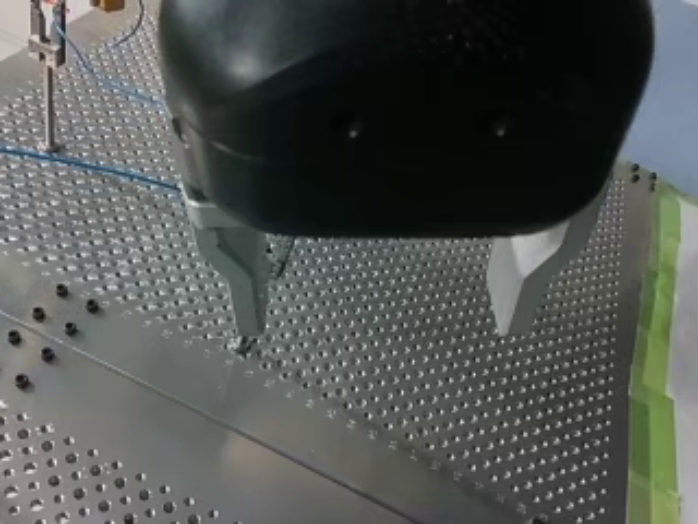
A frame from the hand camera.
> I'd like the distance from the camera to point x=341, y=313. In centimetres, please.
Approximately 65.5 centimetres
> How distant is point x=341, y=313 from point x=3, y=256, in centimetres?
Approximately 31.2 centimetres
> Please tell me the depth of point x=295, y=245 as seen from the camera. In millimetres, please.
Approximately 700 millimetres
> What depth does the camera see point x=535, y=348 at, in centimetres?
Approximately 70.5 centimetres
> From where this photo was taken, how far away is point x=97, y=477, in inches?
Approximately 18.6 inches
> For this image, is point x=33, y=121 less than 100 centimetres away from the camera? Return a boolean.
True
